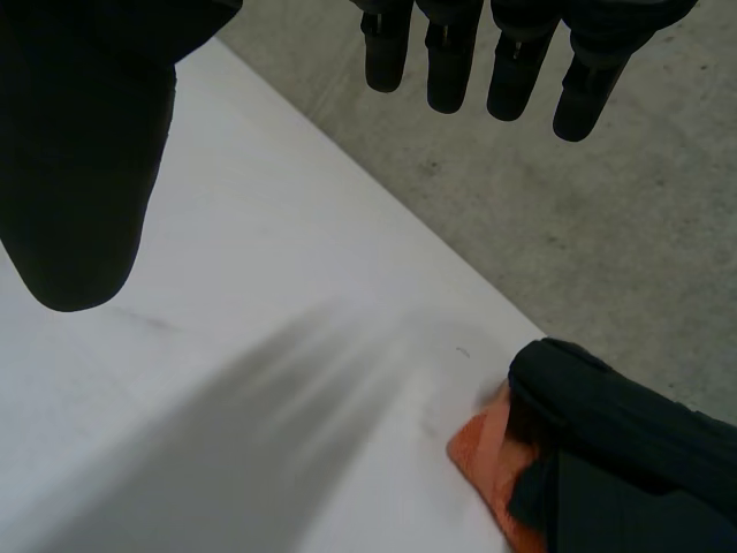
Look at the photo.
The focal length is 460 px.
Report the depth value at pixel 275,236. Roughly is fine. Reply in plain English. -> Pixel 275,236 sits about 42 cm away.
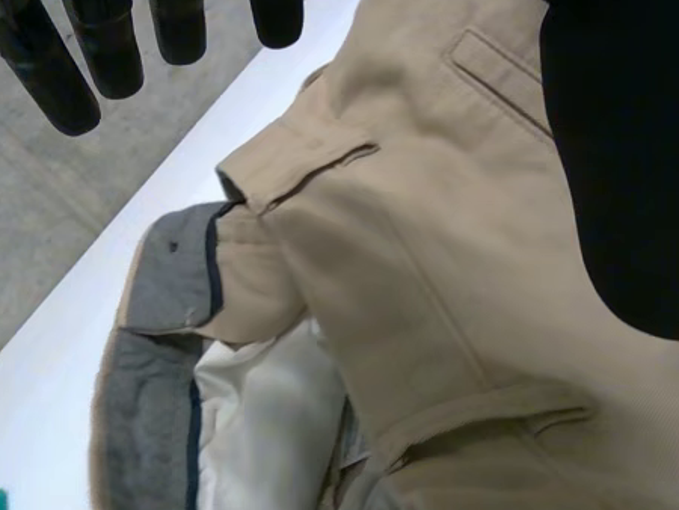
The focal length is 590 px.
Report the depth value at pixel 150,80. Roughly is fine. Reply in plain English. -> Pixel 150,80 sits about 70 cm away.
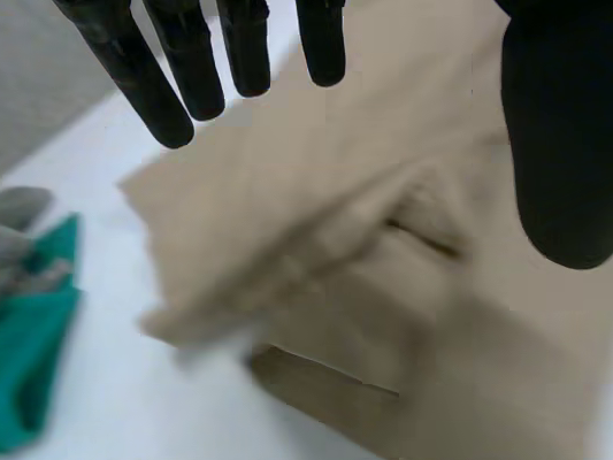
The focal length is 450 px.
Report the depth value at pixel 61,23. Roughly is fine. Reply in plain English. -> Pixel 61,23 sits about 61 cm away.
